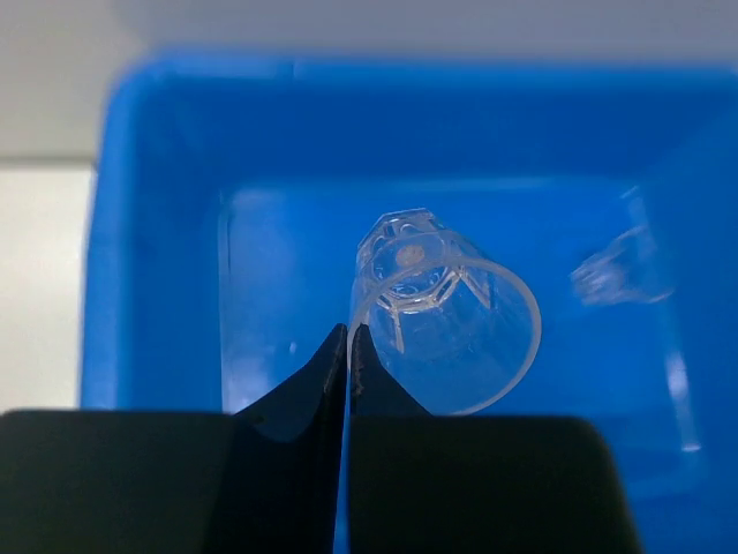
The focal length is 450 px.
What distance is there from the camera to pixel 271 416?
0.075 m

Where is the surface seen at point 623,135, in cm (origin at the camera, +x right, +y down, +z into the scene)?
(23.2, -13.3, 41.0)

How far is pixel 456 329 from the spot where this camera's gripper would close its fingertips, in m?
0.095

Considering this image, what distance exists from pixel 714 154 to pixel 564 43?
18.2 centimetres

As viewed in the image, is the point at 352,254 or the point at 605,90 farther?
the point at 352,254

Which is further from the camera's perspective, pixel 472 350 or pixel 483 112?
pixel 483 112

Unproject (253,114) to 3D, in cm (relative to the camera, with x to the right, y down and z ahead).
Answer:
(-8.5, -12.1, 32.9)

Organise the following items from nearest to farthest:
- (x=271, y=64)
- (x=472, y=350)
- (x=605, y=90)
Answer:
(x=472, y=350)
(x=271, y=64)
(x=605, y=90)

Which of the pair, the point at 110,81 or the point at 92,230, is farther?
the point at 110,81

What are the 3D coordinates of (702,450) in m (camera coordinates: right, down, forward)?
(0.314, 0.159, 0.421)

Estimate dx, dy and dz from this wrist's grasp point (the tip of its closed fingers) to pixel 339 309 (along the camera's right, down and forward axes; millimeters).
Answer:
(-21, 10, 270)

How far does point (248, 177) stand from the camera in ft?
1.338

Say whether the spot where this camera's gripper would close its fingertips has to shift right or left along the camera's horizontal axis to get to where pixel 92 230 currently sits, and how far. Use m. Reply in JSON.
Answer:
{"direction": "left", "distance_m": 0.159}

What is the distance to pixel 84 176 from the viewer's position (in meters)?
0.420

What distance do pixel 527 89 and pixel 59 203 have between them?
0.416m

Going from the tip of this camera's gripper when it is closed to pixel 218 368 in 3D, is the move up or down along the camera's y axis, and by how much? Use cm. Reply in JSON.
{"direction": "down", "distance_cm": 5.9}

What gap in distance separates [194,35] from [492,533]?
13.19 inches

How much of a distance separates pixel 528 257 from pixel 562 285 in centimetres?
4.4

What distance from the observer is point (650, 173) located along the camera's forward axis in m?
0.453

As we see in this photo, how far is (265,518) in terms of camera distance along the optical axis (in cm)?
4.5

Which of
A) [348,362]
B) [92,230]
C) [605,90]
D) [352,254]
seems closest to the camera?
[348,362]

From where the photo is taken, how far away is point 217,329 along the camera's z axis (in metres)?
0.397

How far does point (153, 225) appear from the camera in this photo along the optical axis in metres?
0.305

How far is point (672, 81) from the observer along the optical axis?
0.359 metres

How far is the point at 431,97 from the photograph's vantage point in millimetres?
334

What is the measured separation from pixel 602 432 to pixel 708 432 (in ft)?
0.305

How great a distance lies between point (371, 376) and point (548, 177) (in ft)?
1.426
